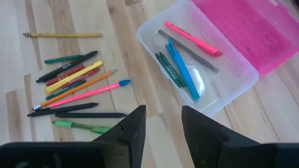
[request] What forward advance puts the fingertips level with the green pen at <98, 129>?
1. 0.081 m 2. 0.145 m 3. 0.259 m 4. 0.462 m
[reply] 2.
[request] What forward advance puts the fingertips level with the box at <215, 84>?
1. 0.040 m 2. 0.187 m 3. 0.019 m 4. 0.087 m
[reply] 2.
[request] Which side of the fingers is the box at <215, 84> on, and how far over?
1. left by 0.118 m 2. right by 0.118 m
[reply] 2.
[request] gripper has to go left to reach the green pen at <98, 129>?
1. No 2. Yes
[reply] 2.
